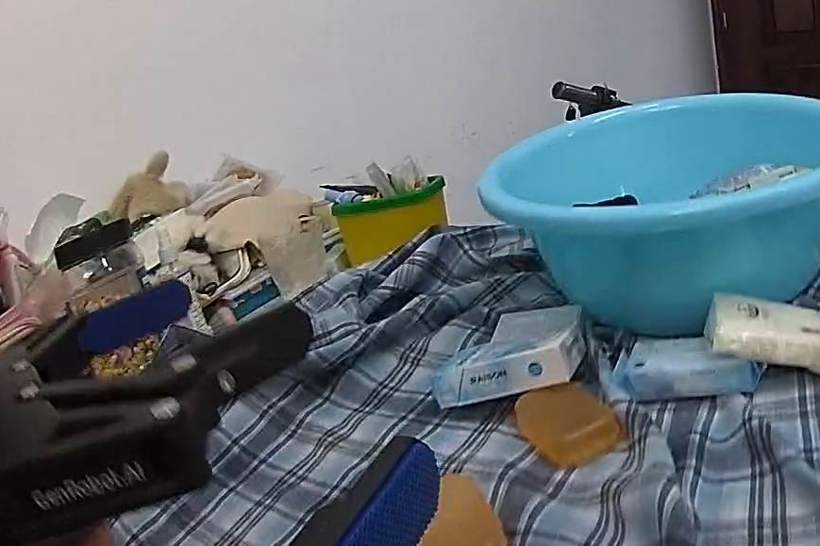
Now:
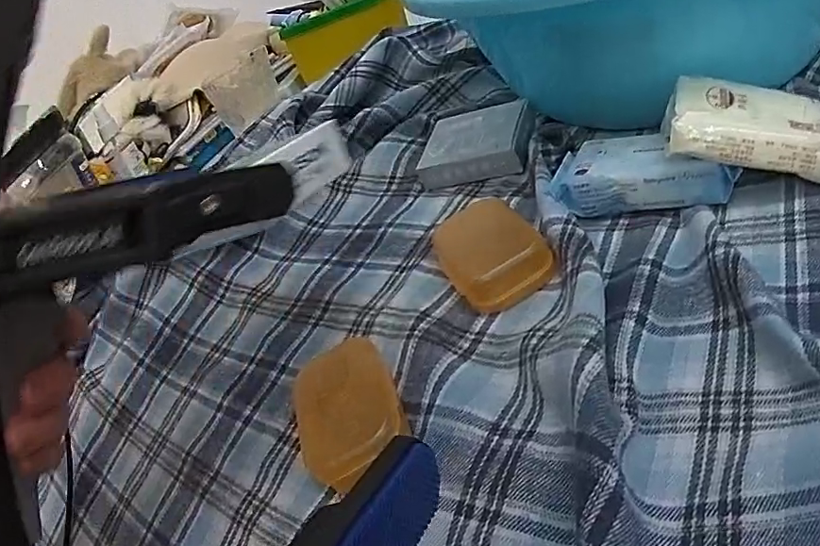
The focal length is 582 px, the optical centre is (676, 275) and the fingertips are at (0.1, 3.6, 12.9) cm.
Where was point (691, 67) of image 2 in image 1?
[722, 286]
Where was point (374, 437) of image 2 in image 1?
out of view
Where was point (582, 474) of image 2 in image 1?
out of view
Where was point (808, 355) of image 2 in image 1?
out of view
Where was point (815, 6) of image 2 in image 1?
[817, 235]
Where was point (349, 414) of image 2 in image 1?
[453, 530]
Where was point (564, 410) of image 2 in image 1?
[649, 528]
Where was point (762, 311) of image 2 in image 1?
[791, 460]
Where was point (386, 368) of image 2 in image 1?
[483, 499]
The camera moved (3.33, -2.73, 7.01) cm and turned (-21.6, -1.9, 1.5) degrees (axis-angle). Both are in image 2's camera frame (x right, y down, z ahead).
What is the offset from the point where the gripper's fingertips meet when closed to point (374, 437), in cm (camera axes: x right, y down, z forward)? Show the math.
Match in image 1: out of view, so can't triangulate
Depth: about 17.3 cm
Right of the camera: about -10.3 cm
Down from the camera: about 5.5 cm
From the fingertips = (right, down, depth) - fingertips = (-10.3, 5.5, 17.3) - (0.1, 3.6, 12.9) = (-10.4, 1.9, 4.4) cm
Between the fingers? no
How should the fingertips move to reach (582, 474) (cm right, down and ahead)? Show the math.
Match in image 1: out of view, so can't triangulate
Depth: about 15.0 cm
Right of the camera: about -2.6 cm
Down from the camera: about 5.4 cm
From the fingertips = (right, down, depth) - fingertips = (-2.6, 5.4, 15.0) - (0.1, 3.6, 12.9) = (-2.7, 1.8, 2.1) cm
Between the fingers? no
